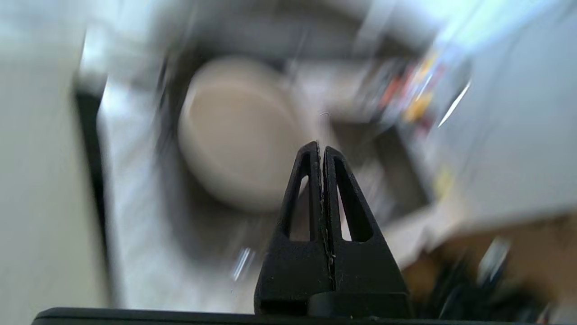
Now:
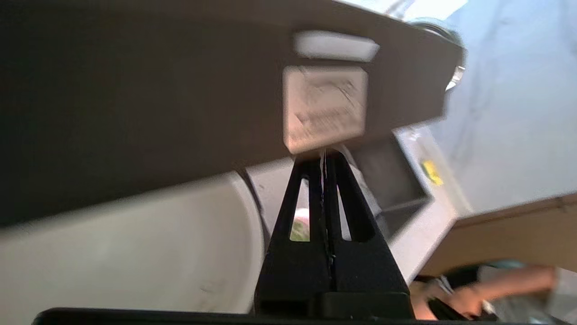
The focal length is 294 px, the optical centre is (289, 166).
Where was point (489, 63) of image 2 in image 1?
[494, 98]
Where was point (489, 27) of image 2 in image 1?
[496, 69]
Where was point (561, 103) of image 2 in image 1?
[551, 134]
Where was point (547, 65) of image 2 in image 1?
[541, 103]
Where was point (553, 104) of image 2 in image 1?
[545, 135]
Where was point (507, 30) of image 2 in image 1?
[510, 73]
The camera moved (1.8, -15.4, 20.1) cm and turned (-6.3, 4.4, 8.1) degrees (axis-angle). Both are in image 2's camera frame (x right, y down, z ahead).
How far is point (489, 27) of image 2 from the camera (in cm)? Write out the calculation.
Same point in image 1: (496, 69)
Lens distortion: small
Without the rotation = (496, 69) rotated by (6.3, -4.4, -8.1) degrees = (455, 10)
Disparity in x = 455 - 489 = -34 px
Pixels from centre = 455 - 289 = 166 px
Depth = (focal length * move right - pixels from centre * move ahead) / disparity = (294 * 1.8 - 166 * 20.1) / (-34) = (529.2 - 3336.6) / (-34) = -2807.4 / (-34) = 82.6 cm
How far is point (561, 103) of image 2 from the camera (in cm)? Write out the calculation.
Same point in image 1: (551, 134)
Lens distortion: small
Without the rotation = (551, 134) rotated by (6.3, -4.4, -8.1) degrees = (510, 70)
Disparity in x = 510 - 561 = -51 px
Pixels from centre = 510 - 289 = 221 px
Depth = (focal length * move right - pixels from centre * move ahead) / disparity = (294 * 1.8 - 221 * 20.1) / (-51) = (529.2 - 4442.1) / (-51) = -3912.9 / (-51) = 76.7 cm
